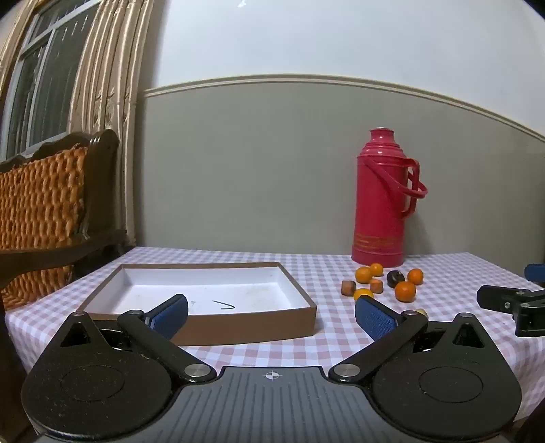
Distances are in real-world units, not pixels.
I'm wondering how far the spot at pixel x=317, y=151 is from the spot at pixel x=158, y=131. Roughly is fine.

53 centimeters

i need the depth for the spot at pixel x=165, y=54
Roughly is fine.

72 centimeters

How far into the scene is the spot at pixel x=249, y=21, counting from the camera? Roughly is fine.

68 centimeters

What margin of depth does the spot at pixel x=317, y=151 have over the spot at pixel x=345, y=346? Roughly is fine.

43 centimeters

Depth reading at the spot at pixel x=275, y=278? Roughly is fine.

51 centimeters

